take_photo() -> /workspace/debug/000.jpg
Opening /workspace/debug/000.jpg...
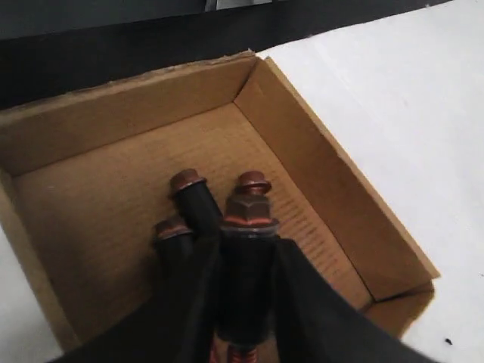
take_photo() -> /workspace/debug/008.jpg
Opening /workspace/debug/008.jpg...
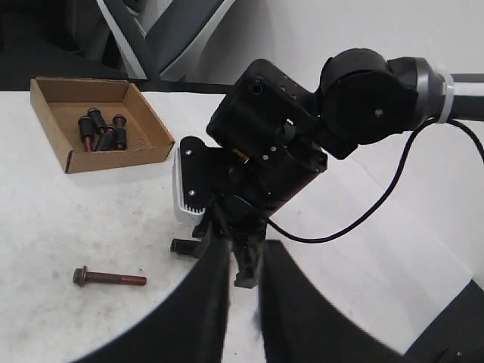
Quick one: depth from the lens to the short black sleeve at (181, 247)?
459 millimeters
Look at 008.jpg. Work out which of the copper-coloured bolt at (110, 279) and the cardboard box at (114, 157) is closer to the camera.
the copper-coloured bolt
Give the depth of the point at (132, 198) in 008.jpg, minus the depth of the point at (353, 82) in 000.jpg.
194 millimeters
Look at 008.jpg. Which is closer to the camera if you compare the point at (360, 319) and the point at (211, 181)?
the point at (211, 181)
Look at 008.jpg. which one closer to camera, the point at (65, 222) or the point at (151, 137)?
the point at (65, 222)
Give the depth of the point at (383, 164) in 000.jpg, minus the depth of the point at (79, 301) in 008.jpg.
-103 millimeters
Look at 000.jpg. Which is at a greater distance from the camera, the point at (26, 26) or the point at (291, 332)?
the point at (26, 26)
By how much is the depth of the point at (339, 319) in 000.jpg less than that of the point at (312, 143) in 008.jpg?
245 millimeters
